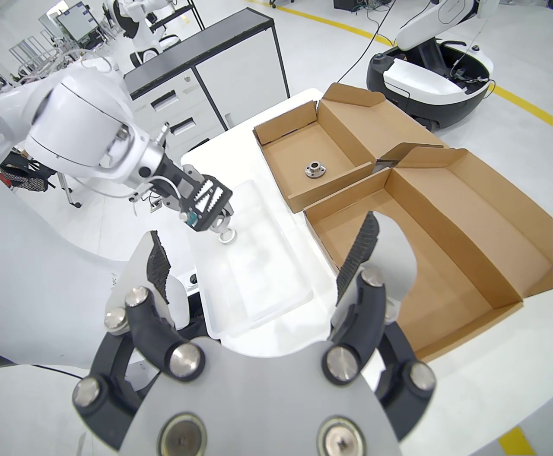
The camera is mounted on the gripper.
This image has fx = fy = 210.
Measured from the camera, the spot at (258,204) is 58 cm away.
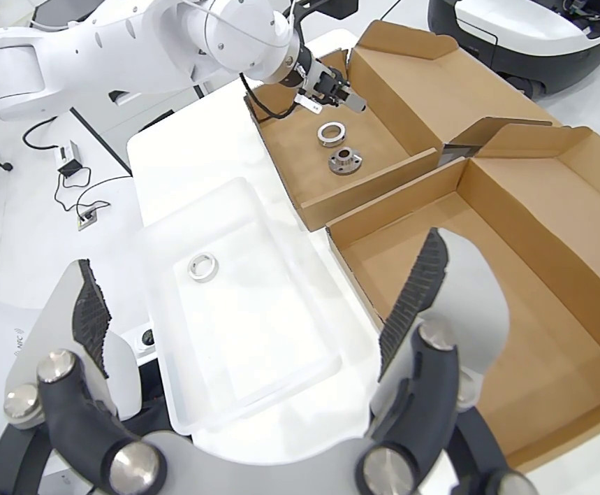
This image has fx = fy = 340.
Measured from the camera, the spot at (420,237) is 49 cm away.
